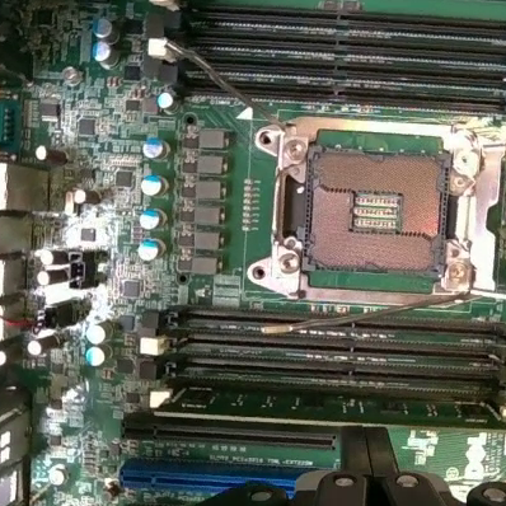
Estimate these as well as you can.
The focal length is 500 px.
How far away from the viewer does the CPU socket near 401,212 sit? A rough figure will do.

Somewhere near 21 centimeters.

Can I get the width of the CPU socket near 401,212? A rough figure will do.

9 centimeters

